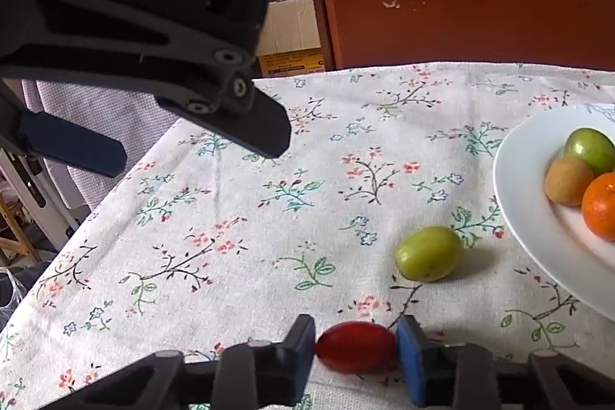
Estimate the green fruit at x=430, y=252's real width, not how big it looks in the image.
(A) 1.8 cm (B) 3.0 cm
B
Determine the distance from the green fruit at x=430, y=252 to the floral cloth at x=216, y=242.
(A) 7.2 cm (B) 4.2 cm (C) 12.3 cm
C
